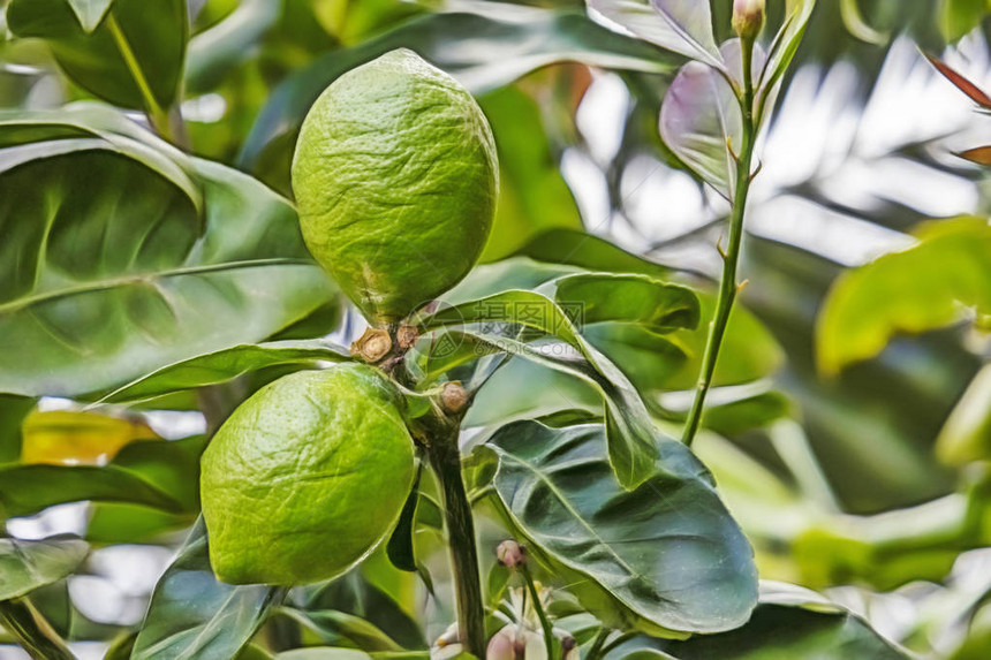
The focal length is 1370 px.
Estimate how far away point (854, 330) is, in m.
0.531
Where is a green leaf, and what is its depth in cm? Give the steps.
Position in the image: (626, 530)
Edge pixels: (490, 442), (750, 611)
Size in the image = √((750 − 490)² + (611 − 442)²) = 310 px
Physical size ≈ 8.4 cm
Distance = focal length × physical size ÷ size in the image = 1370 × 8.4 ÷ 310 = 37.1 cm
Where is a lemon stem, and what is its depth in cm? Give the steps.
Position in the image: (731, 252)
Edge pixels: (689, 446), (751, 38)
Size in the image = √((751 − 689)² + (446 − 38)²) = 413 px
Physical size ≈ 11.3 cm
Distance = focal length × physical size ÷ size in the image = 1370 × 11.3 ÷ 413 = 37.5 cm
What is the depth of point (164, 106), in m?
0.525
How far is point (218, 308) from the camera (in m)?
0.452
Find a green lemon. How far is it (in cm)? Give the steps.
Position in the image: (394, 184)
Edge pixels: (394, 320), (396, 51)
Size in the image = √((396 − 394)² + (320 − 51)²) = 269 px
Physical size ≈ 6.6 cm
Distance = focal length × physical size ÷ size in the image = 1370 × 6.6 ÷ 269 = 33.6 cm
